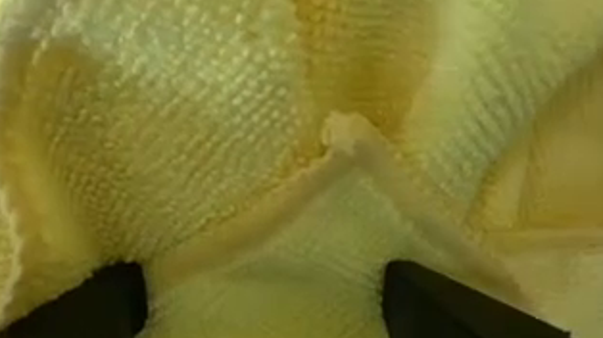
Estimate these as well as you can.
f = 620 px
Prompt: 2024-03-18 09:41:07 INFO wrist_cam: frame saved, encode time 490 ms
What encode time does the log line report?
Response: 490 ms

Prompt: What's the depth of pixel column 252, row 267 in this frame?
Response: 0.099 m

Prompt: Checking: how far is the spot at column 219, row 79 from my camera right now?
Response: 0.086 m

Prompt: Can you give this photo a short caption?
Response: Gripper close to yellow towels

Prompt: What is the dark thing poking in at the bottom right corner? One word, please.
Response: Gripper

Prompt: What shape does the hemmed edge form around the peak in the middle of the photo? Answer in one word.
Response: Triangle

